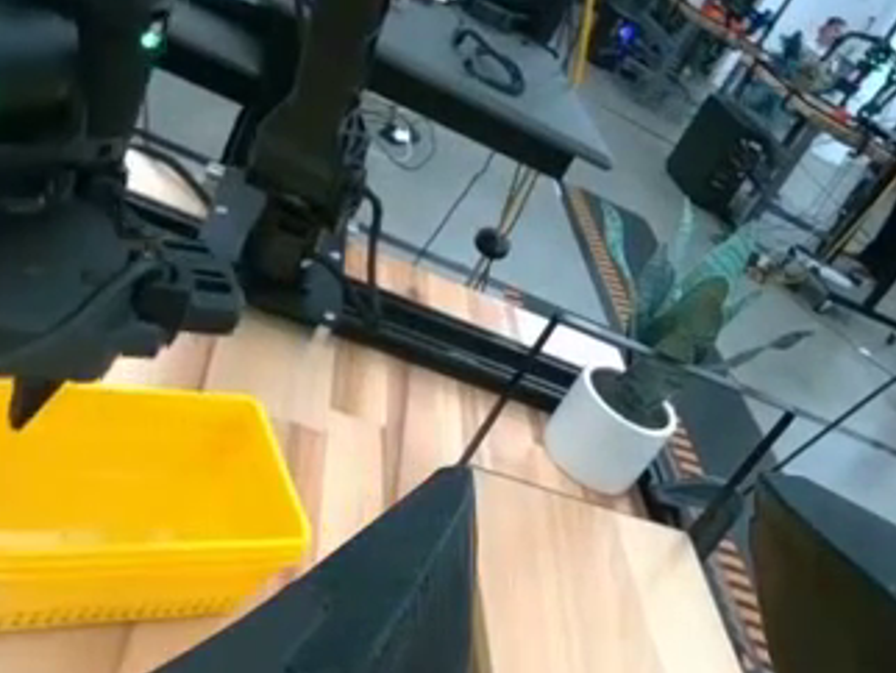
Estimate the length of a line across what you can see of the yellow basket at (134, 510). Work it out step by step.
Real size ~ 11.7 cm
Edge pixels: (136, 390), (136, 618)
Apparent size = 618 - 390 = 228 px
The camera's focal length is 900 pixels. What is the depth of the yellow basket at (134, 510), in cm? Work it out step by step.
Distance from the camera = focal length * real size / apparent size = 900 * 11.7 / 228 = 46.2 cm
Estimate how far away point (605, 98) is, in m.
5.390
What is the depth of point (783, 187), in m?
4.852
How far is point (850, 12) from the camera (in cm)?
514.3
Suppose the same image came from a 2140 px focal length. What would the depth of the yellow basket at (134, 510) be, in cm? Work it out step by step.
Distance from the camera = focal length * real size / apparent size = 2140 * 11.7 / 228 = 109.8 cm
